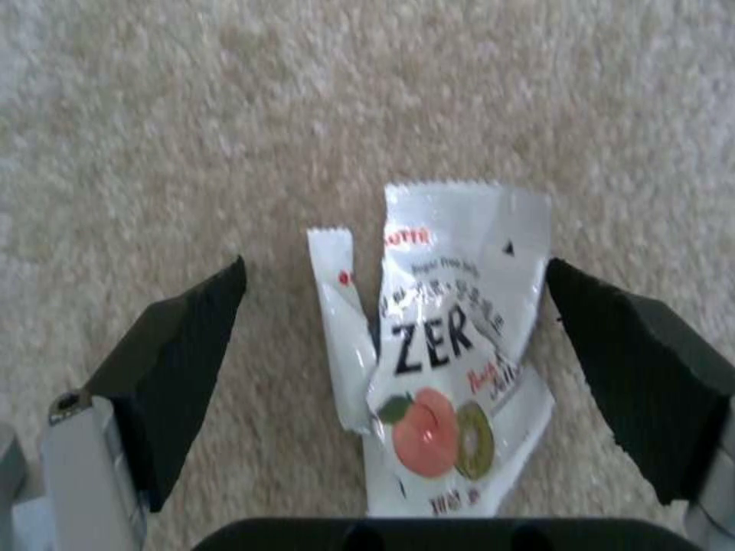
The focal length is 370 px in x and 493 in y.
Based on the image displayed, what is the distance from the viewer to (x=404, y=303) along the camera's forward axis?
11.8 centimetres

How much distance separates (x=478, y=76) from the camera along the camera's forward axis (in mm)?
132

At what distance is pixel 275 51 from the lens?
13.2cm

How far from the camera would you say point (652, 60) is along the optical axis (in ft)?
0.432

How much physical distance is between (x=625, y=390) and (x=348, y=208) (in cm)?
9.0

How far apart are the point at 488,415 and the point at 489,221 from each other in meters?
0.045

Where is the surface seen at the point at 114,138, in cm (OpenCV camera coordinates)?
(-8.9, -3.6, 12.9)

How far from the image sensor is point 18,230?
0.412 feet

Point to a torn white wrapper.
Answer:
(444, 344)

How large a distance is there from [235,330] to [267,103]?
0.061 m

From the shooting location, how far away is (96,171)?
0.420 ft

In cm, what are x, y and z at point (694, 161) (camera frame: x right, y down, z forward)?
(11.6, -3.1, 13.0)

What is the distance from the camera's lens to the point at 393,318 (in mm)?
118

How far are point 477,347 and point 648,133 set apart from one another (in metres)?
0.087

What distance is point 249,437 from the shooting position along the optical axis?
0.126 meters
